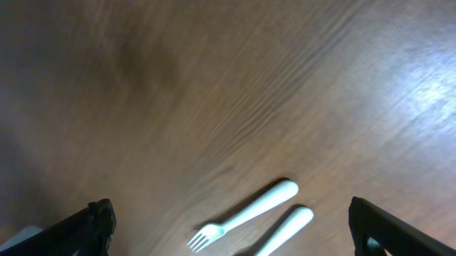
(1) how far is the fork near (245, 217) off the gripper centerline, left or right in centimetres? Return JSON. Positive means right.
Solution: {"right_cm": 2.2}
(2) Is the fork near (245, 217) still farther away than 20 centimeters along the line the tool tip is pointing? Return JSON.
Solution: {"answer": false}
